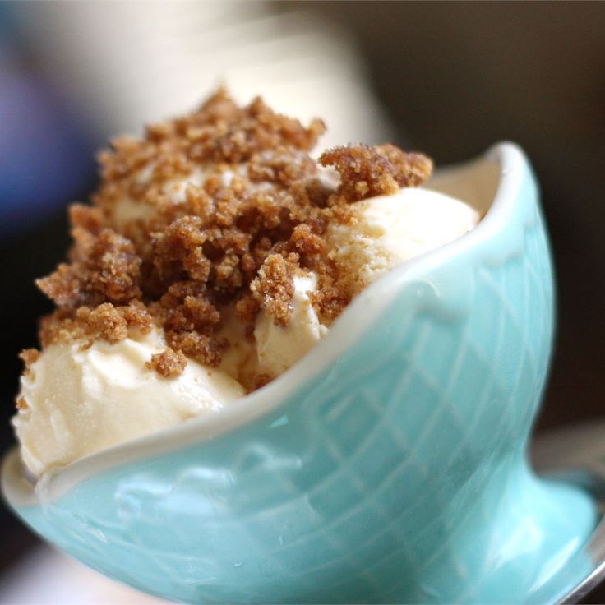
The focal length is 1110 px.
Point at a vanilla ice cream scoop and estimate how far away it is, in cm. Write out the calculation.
Position in the image: (108, 398)
Endpoints: (14, 417), (234, 380)
Span in the image = √((234 − 14)² + (417 − 380)²) = 223 px
Real span ≈ 4.6 cm
Distance from the camera = focal length × real span ÷ span in the image = 1110 × 4.6 ÷ 223 = 22.9 cm
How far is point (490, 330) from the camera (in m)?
0.223
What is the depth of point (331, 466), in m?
0.214
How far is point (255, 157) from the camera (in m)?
0.263
